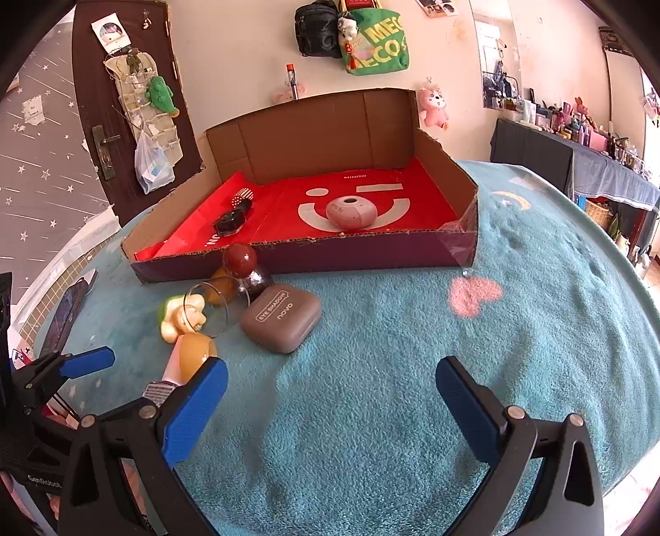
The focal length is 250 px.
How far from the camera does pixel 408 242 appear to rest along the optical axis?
0.171 metres

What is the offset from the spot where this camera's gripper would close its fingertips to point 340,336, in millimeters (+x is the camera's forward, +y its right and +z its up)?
(33, 5, 4)

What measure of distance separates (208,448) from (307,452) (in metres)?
0.060

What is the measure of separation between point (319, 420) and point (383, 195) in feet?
0.902

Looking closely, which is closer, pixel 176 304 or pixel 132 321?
pixel 176 304

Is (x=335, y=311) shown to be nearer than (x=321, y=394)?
No

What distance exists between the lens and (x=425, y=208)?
25.8cm

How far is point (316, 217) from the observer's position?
0.280m

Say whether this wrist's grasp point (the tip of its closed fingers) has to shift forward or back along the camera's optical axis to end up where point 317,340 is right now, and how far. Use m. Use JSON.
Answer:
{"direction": "forward", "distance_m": 0.033}

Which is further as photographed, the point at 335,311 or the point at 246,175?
the point at 246,175

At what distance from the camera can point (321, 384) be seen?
5.45 inches

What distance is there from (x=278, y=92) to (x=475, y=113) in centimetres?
111.8

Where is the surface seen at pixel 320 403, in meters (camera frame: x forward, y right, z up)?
(0.130, -0.006, -0.065)

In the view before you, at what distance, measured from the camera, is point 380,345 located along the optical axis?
0.496 feet

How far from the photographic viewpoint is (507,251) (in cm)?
19.4

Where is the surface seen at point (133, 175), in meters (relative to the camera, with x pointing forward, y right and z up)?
(0.801, -0.891, 0.499)

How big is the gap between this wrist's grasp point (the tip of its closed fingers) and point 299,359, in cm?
3.2

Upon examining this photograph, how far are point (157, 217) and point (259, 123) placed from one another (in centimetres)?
22.0

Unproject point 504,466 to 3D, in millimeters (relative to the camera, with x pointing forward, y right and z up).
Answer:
(41, 45, -46)

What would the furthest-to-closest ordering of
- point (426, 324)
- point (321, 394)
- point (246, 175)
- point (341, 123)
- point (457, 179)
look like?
point (246, 175), point (341, 123), point (457, 179), point (426, 324), point (321, 394)

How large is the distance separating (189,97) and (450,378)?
175.8 cm

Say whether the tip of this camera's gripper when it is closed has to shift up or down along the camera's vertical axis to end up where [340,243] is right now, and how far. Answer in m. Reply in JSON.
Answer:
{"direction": "up", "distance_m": 0.066}

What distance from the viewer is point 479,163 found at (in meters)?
0.395

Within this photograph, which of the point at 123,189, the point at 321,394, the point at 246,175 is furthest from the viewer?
the point at 123,189

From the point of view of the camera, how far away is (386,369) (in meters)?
0.139

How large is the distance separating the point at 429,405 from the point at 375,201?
24.5cm

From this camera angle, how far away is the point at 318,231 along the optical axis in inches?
10.16
